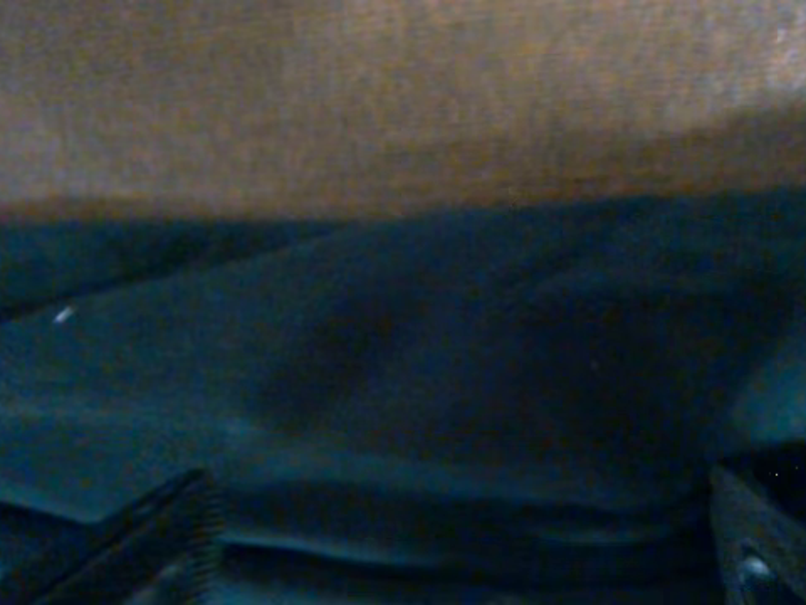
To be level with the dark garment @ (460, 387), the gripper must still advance 13 millimetres.
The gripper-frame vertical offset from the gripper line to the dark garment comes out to 15 millimetres up.
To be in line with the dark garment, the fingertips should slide 2 millimetres to the right.
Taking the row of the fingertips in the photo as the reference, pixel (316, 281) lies above it.
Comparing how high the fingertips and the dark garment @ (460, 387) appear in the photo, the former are lower.
